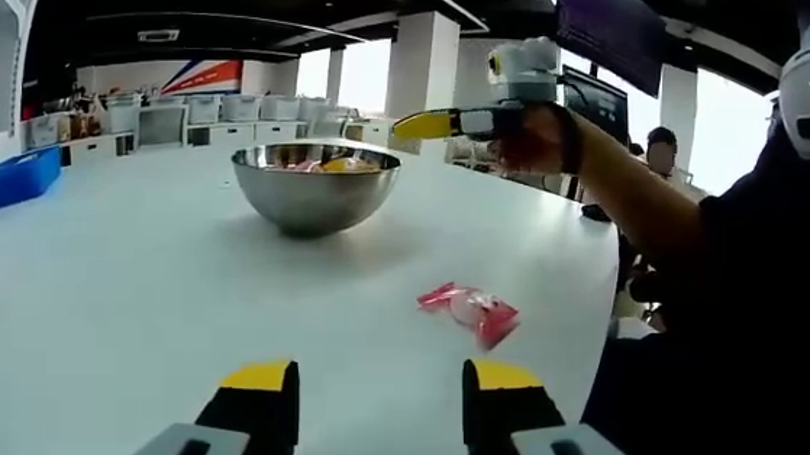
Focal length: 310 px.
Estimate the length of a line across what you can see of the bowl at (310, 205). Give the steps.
Physical span ≈ 15.3 cm
Edges: (242, 190), (389, 190)
Apparent span = 389 − 242 = 147 px
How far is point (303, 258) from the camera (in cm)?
30.1
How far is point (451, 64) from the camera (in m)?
4.32
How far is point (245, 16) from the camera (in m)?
4.00
